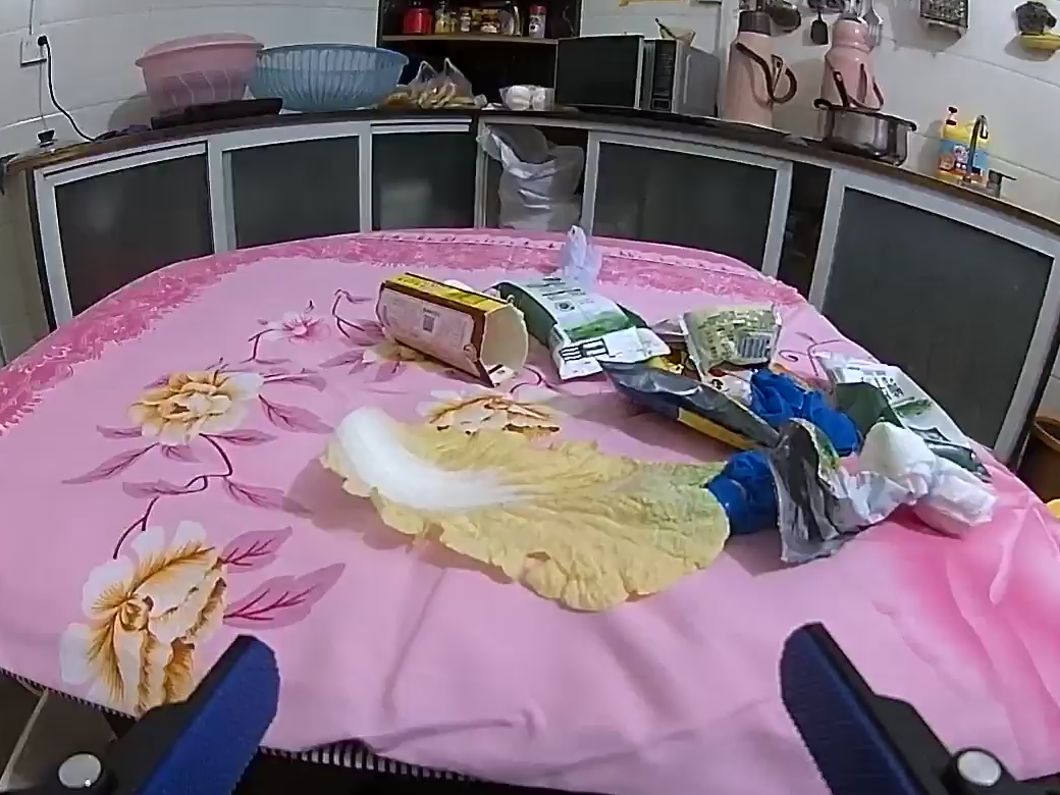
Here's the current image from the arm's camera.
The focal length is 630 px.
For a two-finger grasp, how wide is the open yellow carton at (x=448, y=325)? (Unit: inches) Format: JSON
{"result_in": 2.2}
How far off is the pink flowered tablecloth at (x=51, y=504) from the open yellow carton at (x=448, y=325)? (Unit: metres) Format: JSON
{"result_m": 0.277}
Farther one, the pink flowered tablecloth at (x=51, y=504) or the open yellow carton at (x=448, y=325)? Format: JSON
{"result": "open yellow carton"}
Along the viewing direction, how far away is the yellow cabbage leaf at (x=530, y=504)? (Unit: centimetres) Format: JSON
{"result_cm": 28.9}
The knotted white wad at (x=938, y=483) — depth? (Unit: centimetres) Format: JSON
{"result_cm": 28.4}
